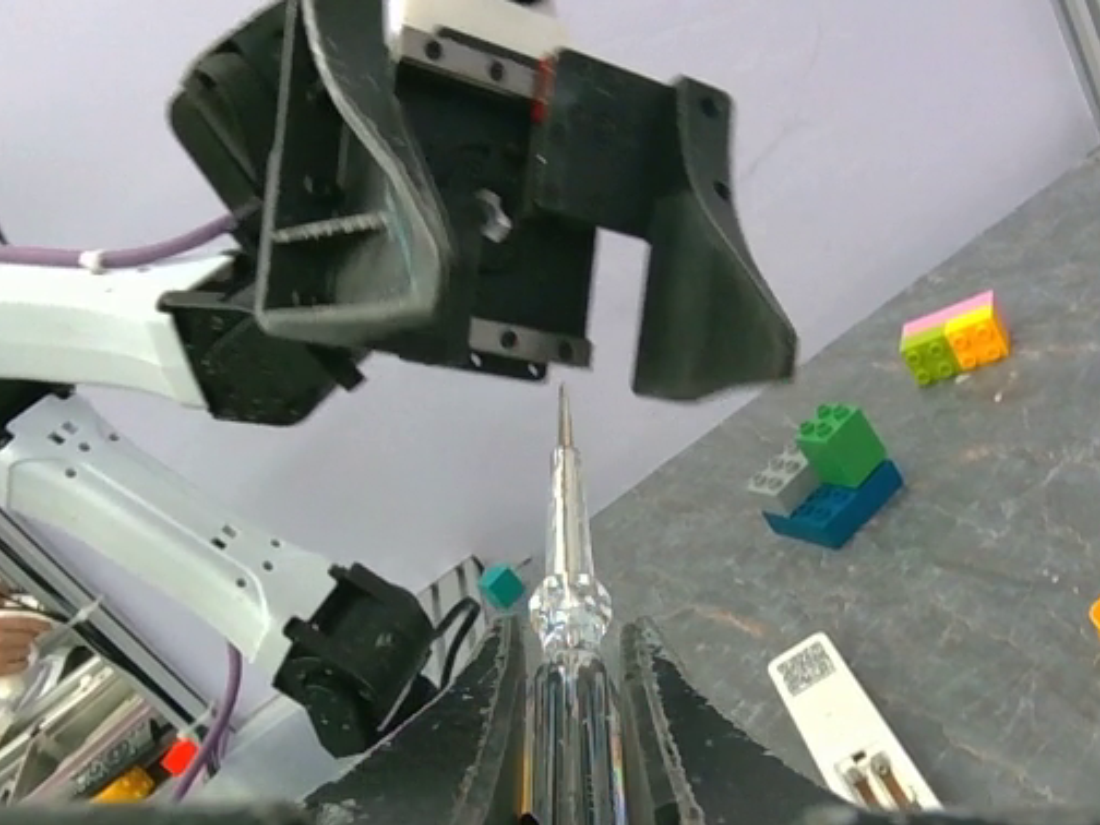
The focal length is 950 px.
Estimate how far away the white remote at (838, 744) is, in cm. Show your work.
Physical span ≈ 3.5 cm
Edge pixels: (815, 761), (880, 717)
Span in the image = sqrt((880 - 815)^2 + (761 - 717)^2) = 78 px
Depth = focal length * physical span / span in the image = 950 * 3.5 / 78 = 42.6 cm
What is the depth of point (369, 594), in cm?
55.9
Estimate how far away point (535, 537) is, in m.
0.89
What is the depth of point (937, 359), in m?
0.64
